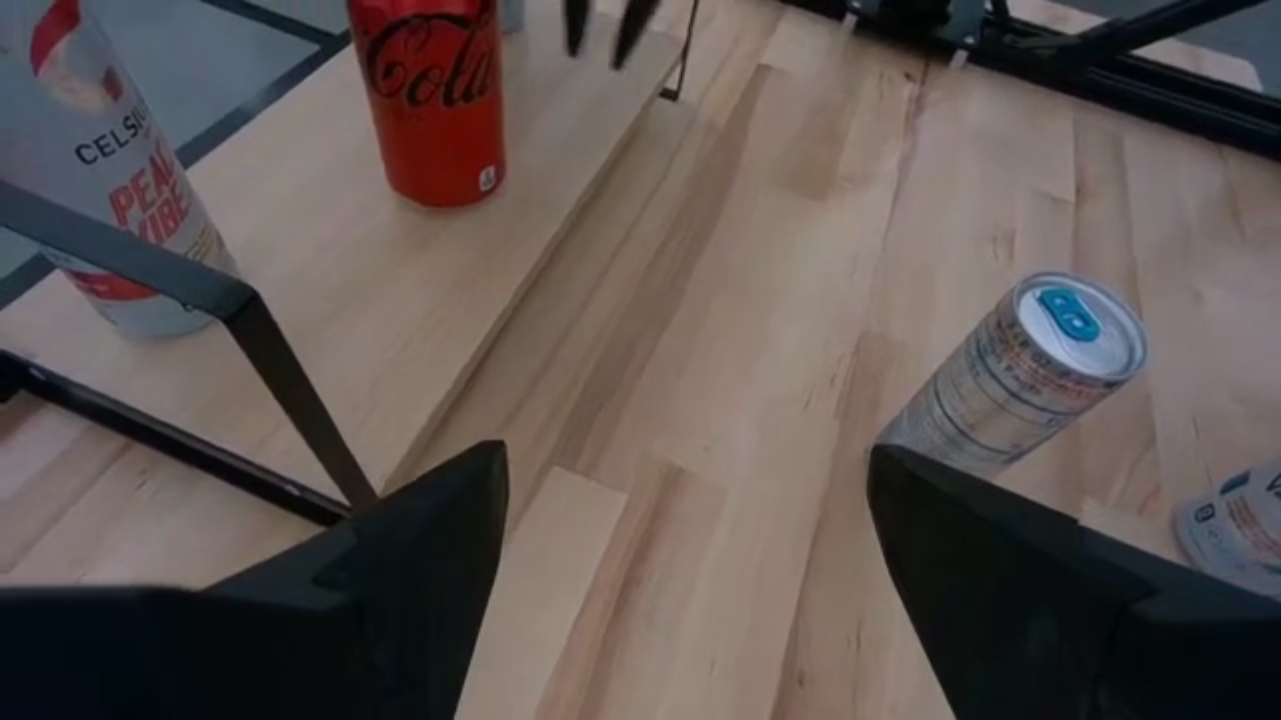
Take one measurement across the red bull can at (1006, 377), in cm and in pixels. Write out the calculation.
Actual size: about 5.0 cm
Endpoints: (967, 338), (1058, 429)
Size in pixels = sqrt((1058 - 967)^2 + (429 - 338)^2) = 129 px
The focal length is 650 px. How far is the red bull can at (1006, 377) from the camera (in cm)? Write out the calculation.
Distance from the camera = focal length * actual size / size in pixels = 650 * 5.0 / 129 = 25.2 cm
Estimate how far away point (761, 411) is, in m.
0.37
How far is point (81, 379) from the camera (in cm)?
27.5
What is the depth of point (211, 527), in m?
0.29
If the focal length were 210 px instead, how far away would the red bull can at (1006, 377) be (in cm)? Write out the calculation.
Distance from the camera = focal length * actual size / size in pixels = 210 * 5.0 / 129 = 8.1 cm
